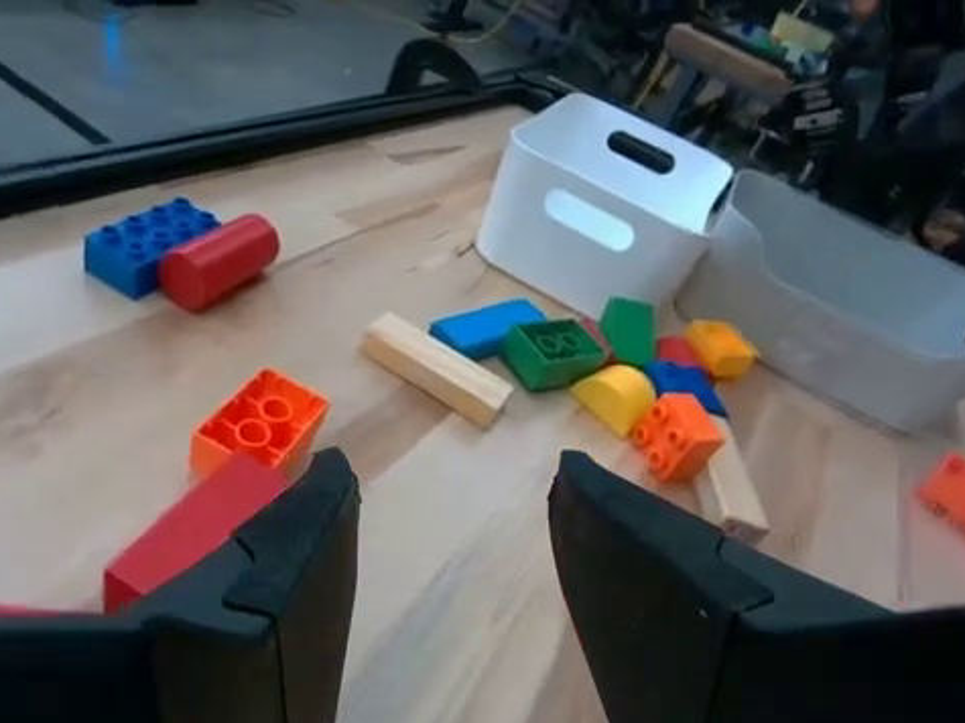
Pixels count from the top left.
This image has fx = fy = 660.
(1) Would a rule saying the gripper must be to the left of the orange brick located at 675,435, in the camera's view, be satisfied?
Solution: yes
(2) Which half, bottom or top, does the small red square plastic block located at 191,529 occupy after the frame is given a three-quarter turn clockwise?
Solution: bottom
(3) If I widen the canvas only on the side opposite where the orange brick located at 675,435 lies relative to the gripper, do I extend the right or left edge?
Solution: left
